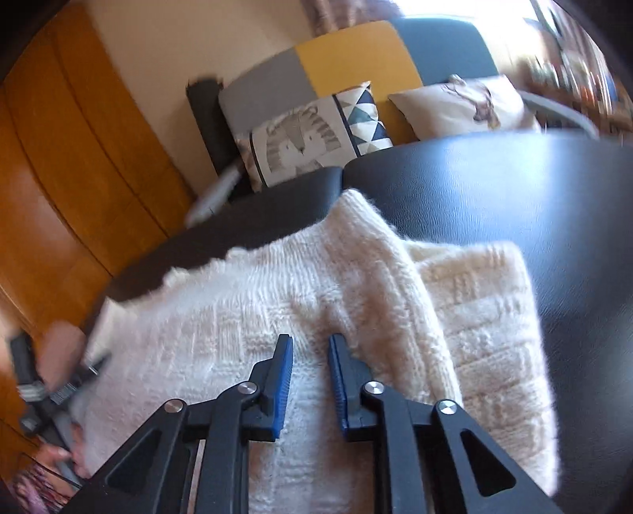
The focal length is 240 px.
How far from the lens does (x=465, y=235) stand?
0.165 metres

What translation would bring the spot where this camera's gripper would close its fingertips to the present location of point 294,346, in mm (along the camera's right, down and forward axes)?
(-11, 2, -3)

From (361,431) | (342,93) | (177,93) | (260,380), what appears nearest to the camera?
(361,431)

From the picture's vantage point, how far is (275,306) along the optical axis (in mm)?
150

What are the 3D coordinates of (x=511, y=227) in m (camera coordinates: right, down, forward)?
(0.163, -0.039, 0.147)

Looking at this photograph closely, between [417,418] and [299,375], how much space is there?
6.4cm

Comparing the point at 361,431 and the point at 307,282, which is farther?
the point at 307,282

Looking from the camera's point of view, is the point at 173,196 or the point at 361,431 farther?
the point at 173,196

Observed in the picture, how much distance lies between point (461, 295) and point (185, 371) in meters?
0.177

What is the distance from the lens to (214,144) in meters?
0.914

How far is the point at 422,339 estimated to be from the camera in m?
0.092

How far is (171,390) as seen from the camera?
0.445 ft

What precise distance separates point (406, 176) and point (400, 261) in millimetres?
191

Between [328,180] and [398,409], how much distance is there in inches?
12.97

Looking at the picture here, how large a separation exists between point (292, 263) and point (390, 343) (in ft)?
0.318

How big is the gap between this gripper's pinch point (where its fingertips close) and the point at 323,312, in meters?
0.017

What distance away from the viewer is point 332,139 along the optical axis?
2.195 ft

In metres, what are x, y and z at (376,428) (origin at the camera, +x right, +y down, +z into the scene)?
(0.020, 0.048, 0.063)

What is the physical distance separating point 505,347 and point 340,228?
0.130 m

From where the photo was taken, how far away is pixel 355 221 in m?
0.161

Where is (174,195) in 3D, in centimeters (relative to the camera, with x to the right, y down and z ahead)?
(-76.9, -44.4, 114.8)

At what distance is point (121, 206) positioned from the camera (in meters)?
0.820

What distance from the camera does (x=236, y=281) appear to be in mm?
191

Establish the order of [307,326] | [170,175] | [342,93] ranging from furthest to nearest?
[170,175] > [342,93] > [307,326]

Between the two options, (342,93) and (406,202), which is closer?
(406,202)

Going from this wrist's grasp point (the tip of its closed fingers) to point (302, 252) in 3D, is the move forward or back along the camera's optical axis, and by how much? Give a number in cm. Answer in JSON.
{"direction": "forward", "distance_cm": 5.1}

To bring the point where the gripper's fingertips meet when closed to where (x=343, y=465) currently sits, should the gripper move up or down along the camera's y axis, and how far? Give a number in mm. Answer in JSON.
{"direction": "down", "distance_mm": 40}
